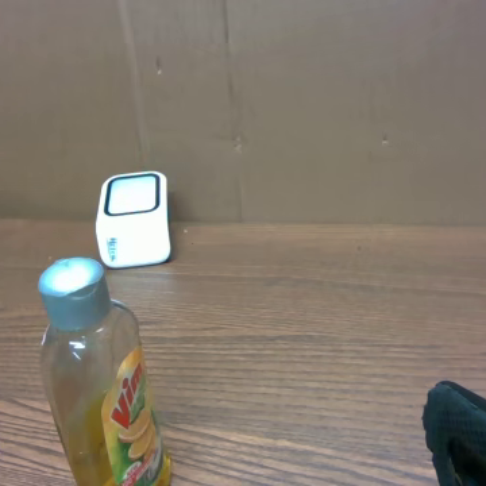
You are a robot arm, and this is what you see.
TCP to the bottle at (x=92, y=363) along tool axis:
96 millimeters.
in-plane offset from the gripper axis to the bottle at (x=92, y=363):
61 millimeters to the left, then 71 millimeters down.
